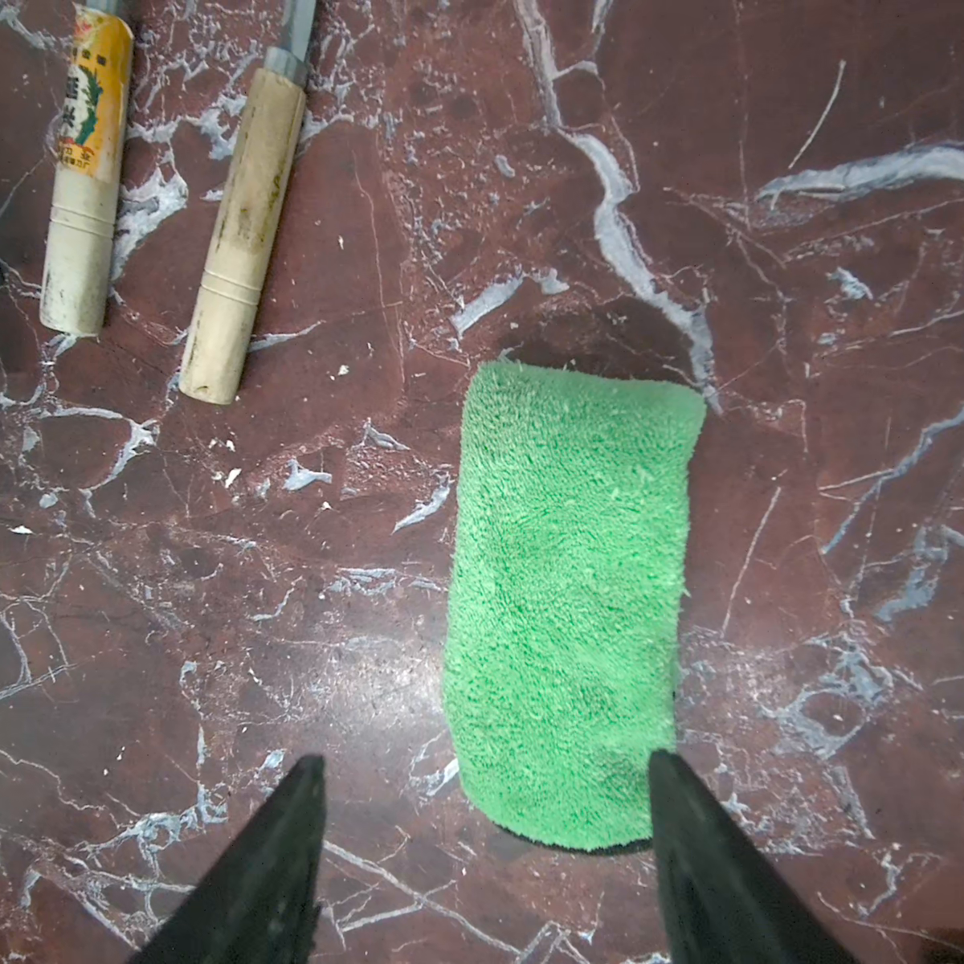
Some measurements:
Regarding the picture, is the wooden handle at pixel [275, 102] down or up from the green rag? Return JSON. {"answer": "up"}
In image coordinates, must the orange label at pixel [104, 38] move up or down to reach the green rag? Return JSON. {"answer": "down"}
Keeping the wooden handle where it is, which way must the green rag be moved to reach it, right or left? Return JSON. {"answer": "left"}
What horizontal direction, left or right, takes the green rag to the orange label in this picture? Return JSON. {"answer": "left"}
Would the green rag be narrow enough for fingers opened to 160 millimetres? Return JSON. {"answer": true}
